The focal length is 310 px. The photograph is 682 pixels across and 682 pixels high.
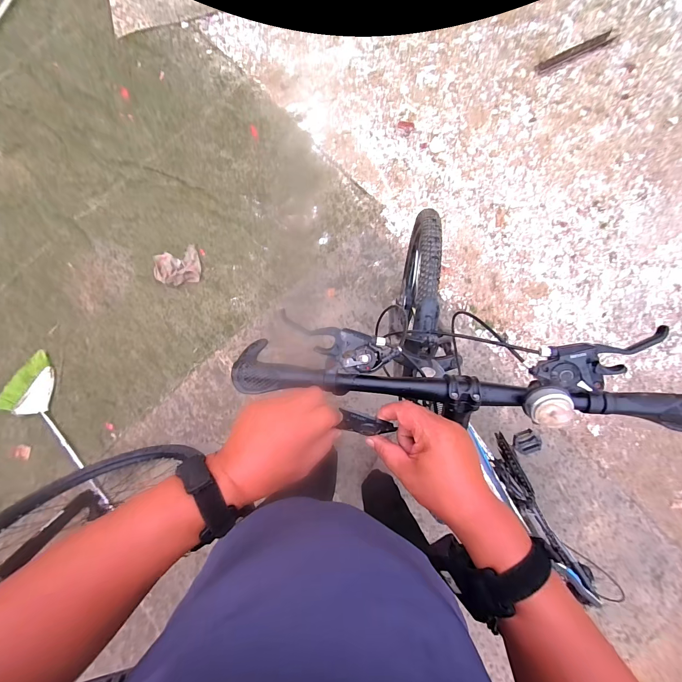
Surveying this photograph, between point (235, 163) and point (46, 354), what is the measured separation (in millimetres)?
1090

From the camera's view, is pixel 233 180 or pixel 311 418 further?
pixel 233 180

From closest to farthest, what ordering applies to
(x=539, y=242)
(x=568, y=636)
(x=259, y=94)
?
(x=568, y=636)
(x=539, y=242)
(x=259, y=94)

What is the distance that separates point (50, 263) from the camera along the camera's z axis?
1.29 m

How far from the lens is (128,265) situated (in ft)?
4.18

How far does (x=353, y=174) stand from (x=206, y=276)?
0.73 meters

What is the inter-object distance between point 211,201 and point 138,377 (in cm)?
77.8

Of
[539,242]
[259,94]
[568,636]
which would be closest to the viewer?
[568,636]

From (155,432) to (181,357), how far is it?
311 mm

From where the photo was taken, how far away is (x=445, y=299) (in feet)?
3.92

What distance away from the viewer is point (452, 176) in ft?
4.06

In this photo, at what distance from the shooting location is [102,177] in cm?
132.1

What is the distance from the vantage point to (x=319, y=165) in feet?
4.11

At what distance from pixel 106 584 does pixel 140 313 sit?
1256 mm

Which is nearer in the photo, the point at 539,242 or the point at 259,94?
the point at 539,242

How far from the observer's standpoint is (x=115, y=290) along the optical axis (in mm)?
1276

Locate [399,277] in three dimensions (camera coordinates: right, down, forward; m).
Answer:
(0.226, -0.249, 1.208)

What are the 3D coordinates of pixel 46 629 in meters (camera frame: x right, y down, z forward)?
(-0.194, 0.190, 0.204)

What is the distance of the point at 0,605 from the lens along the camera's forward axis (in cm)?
20.2

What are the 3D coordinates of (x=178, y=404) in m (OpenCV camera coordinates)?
(-0.641, 0.253, 1.228)

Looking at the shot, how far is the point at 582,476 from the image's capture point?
42.31 inches

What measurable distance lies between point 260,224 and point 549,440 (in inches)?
53.53
